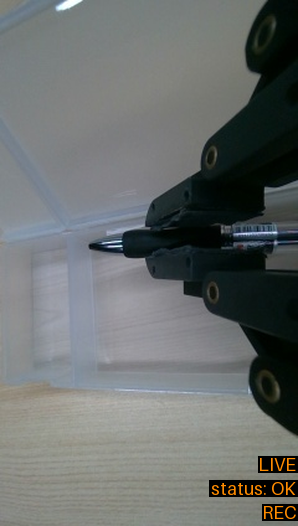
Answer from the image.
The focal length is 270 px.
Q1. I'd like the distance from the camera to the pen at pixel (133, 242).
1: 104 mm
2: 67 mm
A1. 1

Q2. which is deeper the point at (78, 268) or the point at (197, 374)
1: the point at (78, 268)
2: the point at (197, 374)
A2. 1

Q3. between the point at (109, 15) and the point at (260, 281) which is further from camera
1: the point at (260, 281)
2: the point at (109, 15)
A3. 2

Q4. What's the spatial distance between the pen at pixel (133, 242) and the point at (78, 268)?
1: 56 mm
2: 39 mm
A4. 1

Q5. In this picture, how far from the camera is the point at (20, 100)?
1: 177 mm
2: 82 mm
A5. 1

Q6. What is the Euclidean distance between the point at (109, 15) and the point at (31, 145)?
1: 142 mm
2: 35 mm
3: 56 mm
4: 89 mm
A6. 4

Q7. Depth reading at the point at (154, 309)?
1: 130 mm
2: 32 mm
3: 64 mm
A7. 1

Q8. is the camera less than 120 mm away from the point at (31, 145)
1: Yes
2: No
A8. 2

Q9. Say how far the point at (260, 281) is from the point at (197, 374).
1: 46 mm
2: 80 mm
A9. 2

